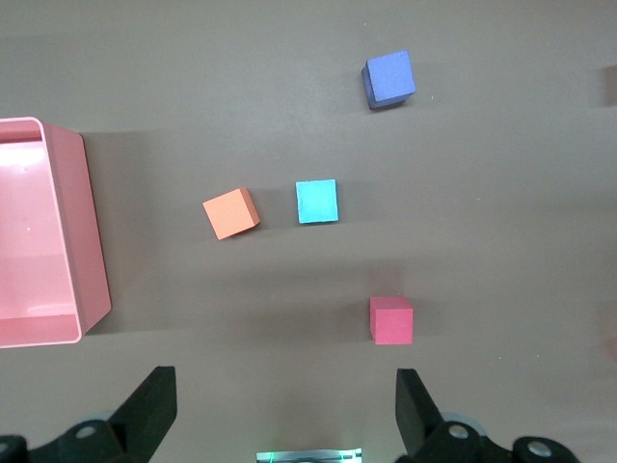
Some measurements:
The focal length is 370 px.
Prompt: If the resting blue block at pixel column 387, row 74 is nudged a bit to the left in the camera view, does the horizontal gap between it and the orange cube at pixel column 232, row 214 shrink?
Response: yes

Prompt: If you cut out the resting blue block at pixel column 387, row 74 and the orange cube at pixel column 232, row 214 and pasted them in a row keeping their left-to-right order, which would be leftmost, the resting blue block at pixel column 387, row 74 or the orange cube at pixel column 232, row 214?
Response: the orange cube

